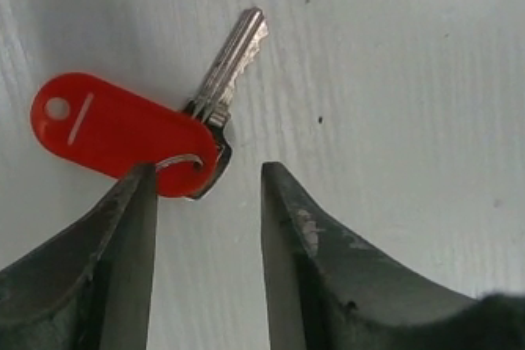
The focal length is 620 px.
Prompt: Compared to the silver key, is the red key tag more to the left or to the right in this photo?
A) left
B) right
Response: A)

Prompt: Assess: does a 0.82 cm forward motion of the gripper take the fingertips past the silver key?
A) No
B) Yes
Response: A)

